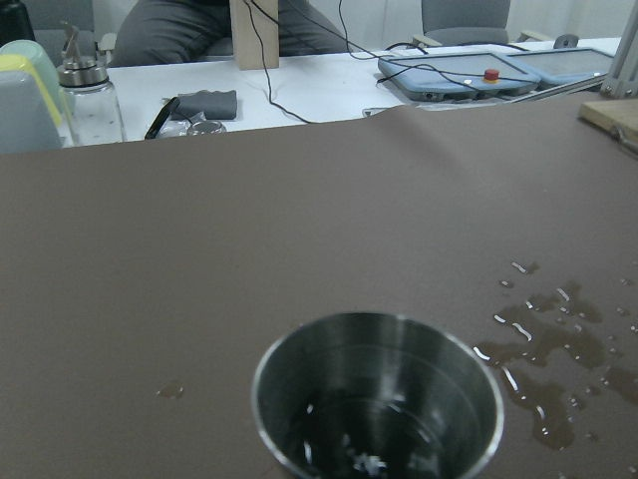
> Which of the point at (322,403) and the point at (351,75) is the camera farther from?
The point at (351,75), it's more distant.
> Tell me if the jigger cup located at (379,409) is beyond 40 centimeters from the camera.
no
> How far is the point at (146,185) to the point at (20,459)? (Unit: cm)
Around 25.8 centimeters, point to point.
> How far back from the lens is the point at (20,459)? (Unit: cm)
Its depth is about 21.4 centimeters.
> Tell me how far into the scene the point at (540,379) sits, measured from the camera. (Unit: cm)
Depth: 26.0 centimeters.
